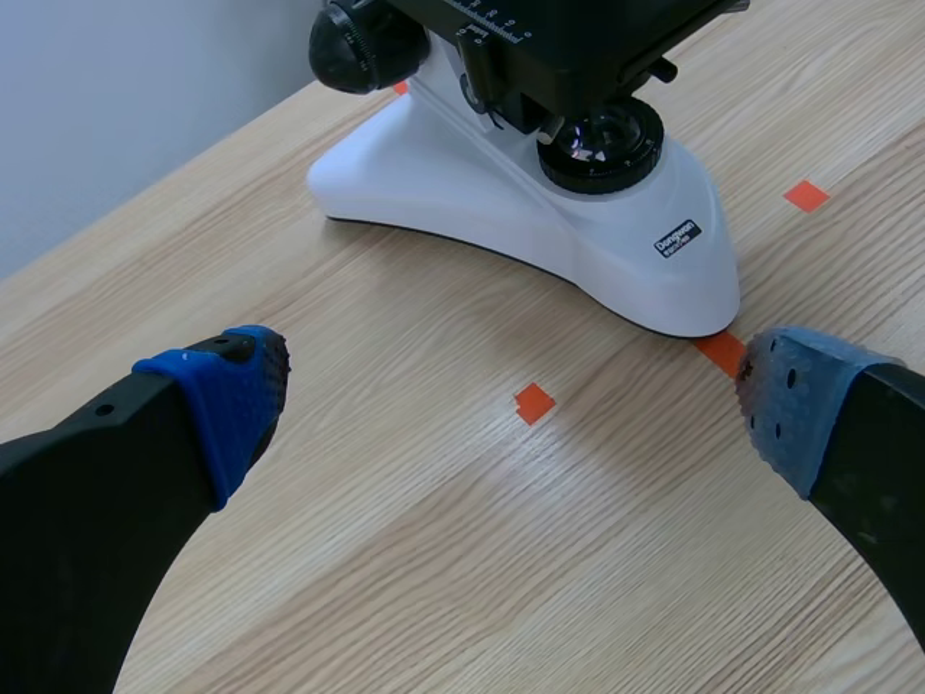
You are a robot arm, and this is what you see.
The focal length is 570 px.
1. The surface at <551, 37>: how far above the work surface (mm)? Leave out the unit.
183
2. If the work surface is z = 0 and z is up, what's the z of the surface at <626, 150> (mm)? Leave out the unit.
86
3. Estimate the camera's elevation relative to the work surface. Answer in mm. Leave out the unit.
294
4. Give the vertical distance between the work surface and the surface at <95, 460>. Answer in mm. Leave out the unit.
238
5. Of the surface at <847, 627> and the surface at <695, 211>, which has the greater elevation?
surface at <695, 211>
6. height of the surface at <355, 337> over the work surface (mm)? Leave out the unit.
0
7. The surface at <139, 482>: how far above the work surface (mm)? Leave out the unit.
229
